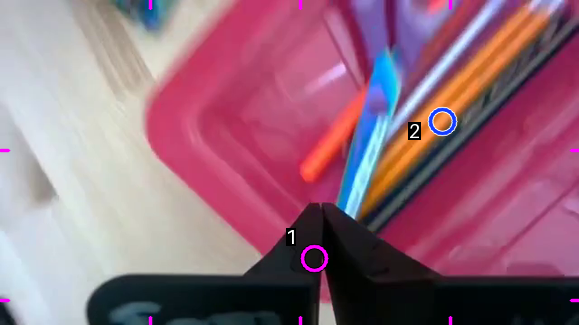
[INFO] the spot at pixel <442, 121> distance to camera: 151 mm.
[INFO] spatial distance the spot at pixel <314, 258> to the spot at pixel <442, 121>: 121 mm.
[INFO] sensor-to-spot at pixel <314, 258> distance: 65 mm.
